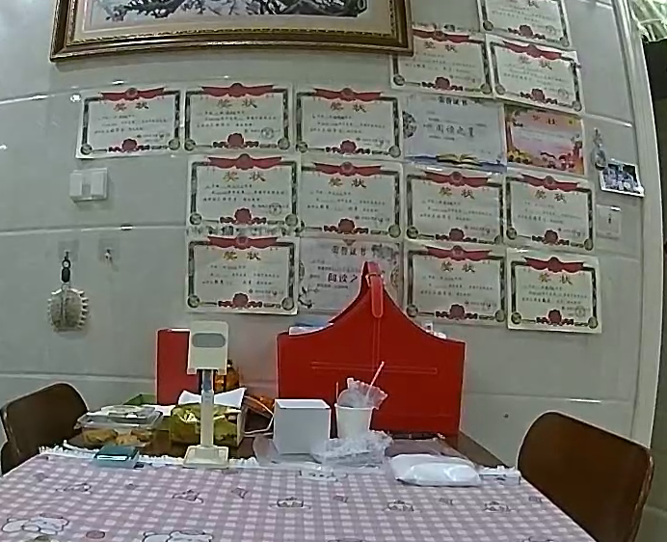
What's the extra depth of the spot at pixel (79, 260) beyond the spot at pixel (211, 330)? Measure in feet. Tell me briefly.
Just about 1.6 ft.
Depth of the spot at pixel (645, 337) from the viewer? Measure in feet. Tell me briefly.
5.1 ft from the camera.
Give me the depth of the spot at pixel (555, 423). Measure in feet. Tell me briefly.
3.7 ft, roughly.
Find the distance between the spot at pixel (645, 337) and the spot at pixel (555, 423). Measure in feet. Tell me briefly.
Roughly 2.0 ft in a straight line.
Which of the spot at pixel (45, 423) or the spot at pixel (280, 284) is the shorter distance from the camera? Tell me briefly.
The spot at pixel (45, 423) is nearer the lens.
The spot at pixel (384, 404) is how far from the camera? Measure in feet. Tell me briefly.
It's 4.2 ft away.
